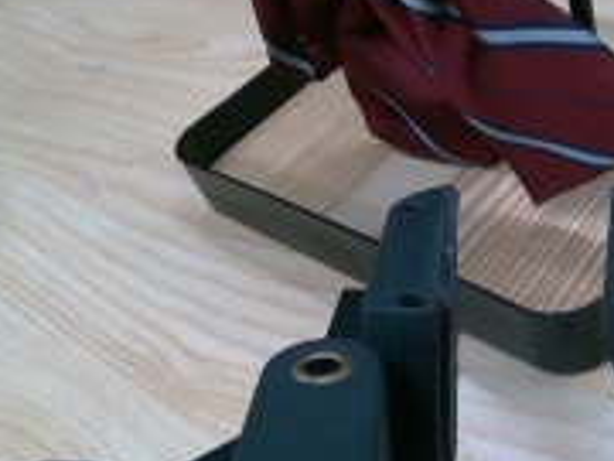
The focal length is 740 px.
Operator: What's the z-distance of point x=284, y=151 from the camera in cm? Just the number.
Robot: 32.6
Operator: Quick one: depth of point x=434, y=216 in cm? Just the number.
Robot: 9.5
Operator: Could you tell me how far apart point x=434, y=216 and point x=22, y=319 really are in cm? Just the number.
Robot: 26.6
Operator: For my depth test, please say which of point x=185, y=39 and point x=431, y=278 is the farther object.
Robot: point x=185, y=39
